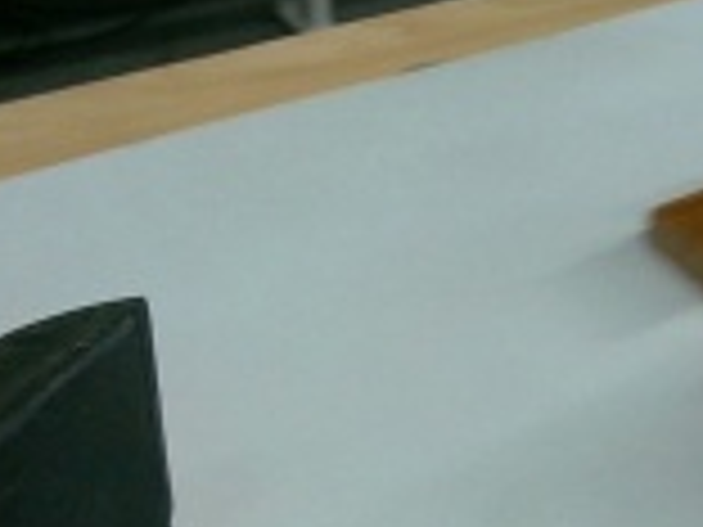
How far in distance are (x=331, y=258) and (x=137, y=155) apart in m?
0.10

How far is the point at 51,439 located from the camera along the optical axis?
0.248 feet

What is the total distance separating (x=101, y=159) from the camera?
391mm

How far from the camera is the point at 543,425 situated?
0.27m

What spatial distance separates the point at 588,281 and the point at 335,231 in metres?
0.09

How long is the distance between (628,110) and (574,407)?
185 mm

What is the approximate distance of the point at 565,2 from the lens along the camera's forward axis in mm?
554

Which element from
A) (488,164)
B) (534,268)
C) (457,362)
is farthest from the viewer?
(488,164)

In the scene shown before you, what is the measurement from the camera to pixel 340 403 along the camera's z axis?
0.922ft

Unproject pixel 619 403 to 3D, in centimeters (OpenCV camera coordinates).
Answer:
(7.7, 4.0, 27.3)

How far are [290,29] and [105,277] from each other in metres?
1.69

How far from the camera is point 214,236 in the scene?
348 millimetres

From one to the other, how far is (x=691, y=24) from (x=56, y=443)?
47.0 centimetres

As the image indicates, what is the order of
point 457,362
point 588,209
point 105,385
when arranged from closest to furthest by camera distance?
point 105,385, point 457,362, point 588,209

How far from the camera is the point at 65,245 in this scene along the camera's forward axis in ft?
1.14

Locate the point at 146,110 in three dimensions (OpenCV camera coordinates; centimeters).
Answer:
(-8.7, -6.7, 46.3)

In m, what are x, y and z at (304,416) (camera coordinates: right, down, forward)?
(-0.012, 0.043, 0.278)

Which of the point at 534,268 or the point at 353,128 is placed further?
the point at 353,128

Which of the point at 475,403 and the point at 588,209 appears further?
the point at 588,209

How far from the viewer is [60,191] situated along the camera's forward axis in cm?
37.3

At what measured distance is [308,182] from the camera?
37.4 cm

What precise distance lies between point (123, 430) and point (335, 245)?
25.8 centimetres

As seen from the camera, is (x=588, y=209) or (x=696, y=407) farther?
(x=588, y=209)
